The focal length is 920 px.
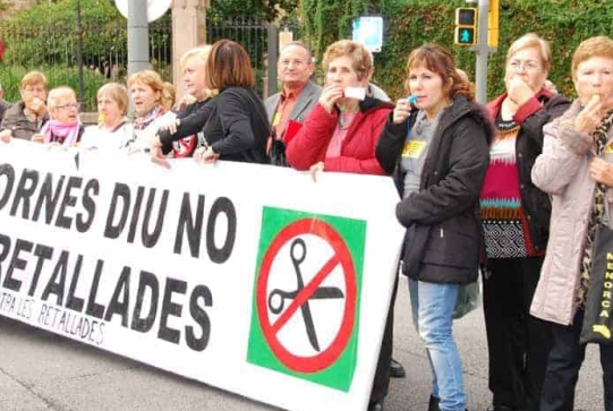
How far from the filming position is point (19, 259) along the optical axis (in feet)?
20.0

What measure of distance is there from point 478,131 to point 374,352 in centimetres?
111

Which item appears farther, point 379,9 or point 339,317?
point 379,9

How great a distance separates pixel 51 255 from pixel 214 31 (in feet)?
49.2

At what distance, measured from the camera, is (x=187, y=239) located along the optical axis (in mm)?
5141

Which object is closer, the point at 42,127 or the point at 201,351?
the point at 201,351

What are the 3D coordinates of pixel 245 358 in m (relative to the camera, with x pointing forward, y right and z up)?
(4.79, -0.32, -0.79)

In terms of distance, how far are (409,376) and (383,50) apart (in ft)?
44.4

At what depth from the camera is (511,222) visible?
14.2 feet

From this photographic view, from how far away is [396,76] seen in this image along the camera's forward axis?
1824 cm

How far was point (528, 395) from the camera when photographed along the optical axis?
4.58 m

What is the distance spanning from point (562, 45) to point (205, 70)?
12790 millimetres

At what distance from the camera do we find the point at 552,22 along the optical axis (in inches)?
665

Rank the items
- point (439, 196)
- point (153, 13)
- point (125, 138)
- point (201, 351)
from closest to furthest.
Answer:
point (439, 196), point (201, 351), point (125, 138), point (153, 13)

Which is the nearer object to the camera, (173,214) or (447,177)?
(447,177)

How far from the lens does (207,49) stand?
5712mm

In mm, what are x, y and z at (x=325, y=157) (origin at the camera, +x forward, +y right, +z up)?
(4688, 98, 242)

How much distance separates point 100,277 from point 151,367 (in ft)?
2.07

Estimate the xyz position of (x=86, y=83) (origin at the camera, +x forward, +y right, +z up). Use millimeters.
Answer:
(19205, -4597, 2559)

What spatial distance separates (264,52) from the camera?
18651 millimetres

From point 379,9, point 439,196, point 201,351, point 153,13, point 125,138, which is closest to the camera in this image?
point 439,196

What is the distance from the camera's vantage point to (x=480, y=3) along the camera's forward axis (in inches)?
550

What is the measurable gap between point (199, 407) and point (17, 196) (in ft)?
7.65
